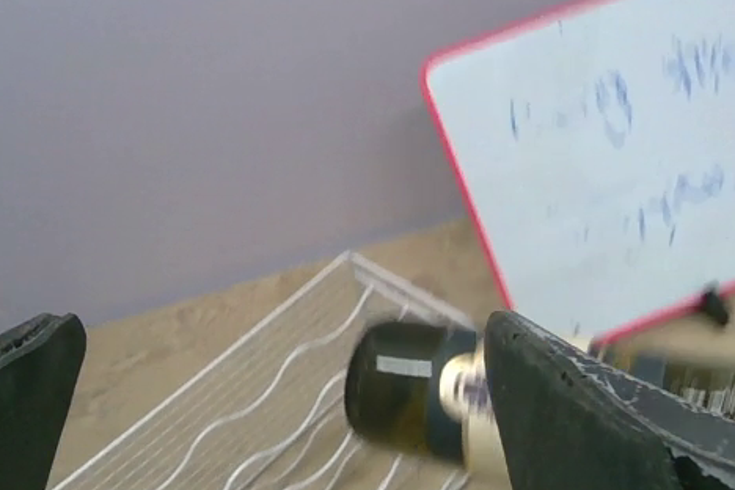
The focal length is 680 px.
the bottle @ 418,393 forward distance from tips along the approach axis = 7.0 cm
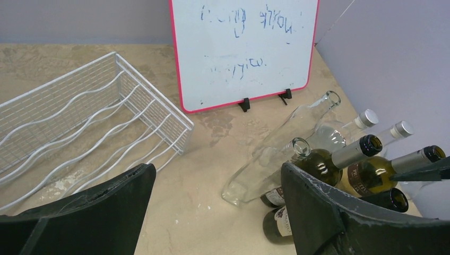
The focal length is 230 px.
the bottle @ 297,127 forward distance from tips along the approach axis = 21.7 cm
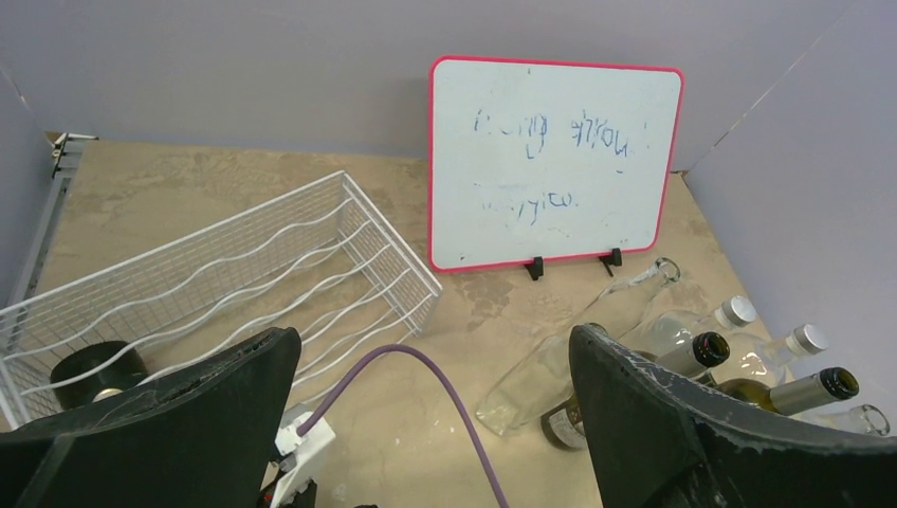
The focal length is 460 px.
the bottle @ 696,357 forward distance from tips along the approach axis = 11.8 cm
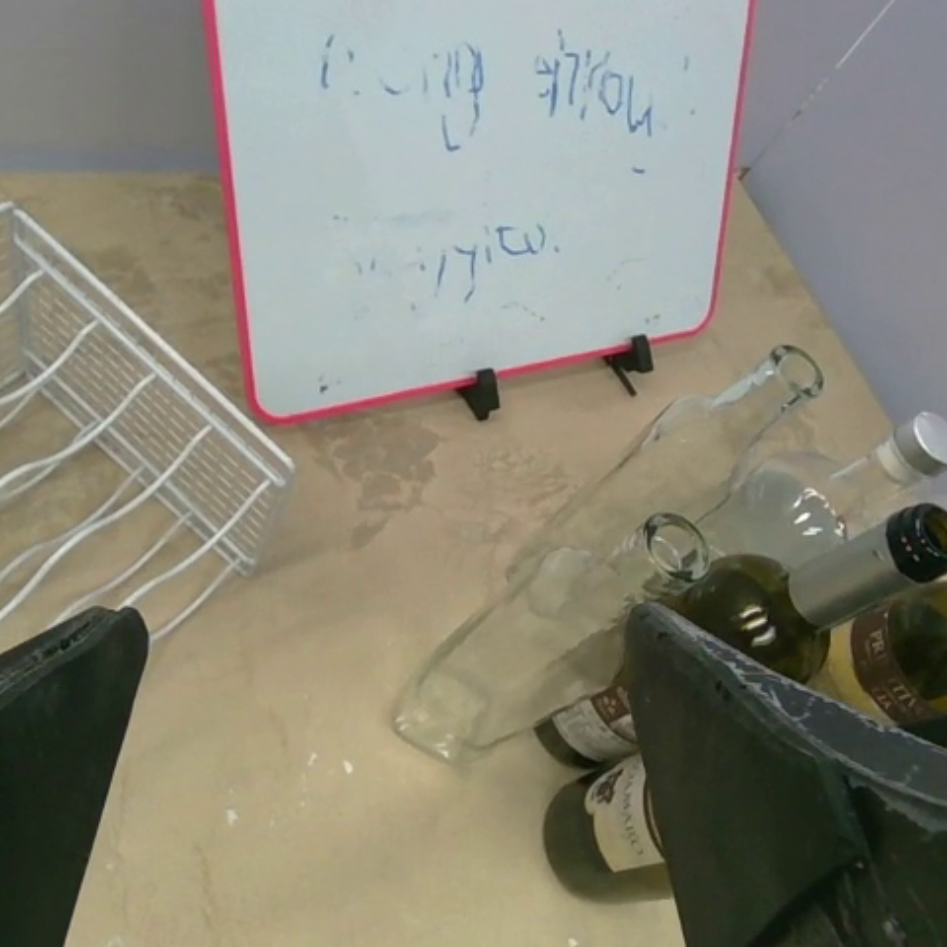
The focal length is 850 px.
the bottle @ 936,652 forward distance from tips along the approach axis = 14.5 cm
